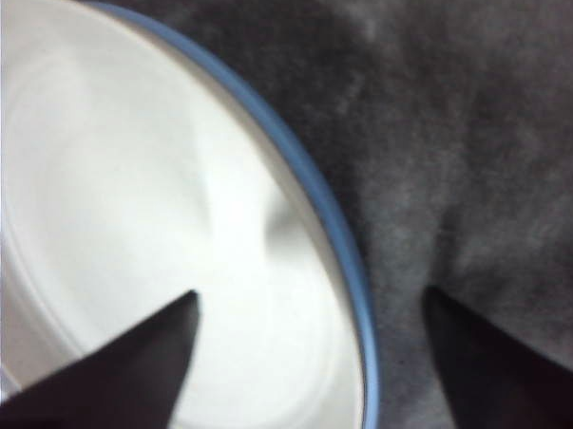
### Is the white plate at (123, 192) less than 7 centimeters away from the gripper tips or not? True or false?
False

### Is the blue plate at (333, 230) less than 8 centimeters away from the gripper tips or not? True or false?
True

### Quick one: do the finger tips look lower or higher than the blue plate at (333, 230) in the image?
Lower

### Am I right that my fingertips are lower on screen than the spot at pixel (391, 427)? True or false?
False

